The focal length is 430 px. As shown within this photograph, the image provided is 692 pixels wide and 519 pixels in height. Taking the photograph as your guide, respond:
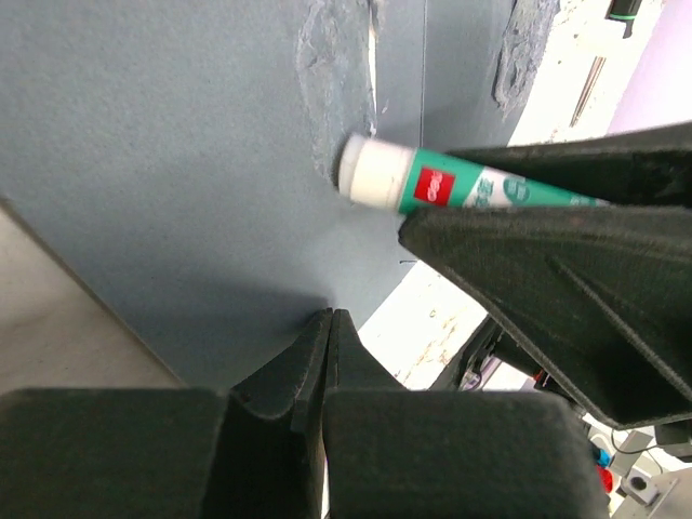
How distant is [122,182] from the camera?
0.070m

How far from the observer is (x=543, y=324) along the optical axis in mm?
116

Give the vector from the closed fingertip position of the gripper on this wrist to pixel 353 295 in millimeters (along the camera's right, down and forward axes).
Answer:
(8, -7, 12)

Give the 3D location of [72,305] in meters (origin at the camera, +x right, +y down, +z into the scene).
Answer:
(-0.049, 0.007, 0.074)

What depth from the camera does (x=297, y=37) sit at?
3.36 inches

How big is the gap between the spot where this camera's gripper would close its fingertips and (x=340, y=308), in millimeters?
9

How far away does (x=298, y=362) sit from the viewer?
0.311 feet

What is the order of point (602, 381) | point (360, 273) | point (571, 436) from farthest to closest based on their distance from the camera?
1. point (360, 273)
2. point (602, 381)
3. point (571, 436)

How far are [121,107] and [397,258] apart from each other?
130 mm

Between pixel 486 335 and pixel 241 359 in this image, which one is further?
pixel 486 335

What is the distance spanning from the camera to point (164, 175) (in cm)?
7.6

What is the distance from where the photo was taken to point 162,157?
7.4 cm

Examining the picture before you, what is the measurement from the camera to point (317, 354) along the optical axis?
101 mm

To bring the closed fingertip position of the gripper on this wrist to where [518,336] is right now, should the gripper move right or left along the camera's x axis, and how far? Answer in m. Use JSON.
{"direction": "right", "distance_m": 0.053}

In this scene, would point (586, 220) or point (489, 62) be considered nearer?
point (586, 220)

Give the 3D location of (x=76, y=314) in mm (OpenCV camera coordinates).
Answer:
(-49, 9, 75)

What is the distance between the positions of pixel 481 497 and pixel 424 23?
0.123 metres

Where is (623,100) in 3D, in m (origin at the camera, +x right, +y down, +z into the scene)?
(0.374, -0.225, 0.573)

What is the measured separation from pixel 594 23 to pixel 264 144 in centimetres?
26.8

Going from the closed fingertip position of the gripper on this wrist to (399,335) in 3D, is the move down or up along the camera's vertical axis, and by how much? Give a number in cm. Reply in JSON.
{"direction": "down", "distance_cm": 2.1}

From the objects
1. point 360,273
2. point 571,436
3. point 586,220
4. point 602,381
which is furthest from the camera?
point 360,273

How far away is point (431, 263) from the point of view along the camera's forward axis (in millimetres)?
114

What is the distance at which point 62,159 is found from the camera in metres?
0.061

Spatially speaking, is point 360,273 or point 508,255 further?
point 360,273

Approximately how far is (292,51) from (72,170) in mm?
48

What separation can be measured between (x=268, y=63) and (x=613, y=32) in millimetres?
260
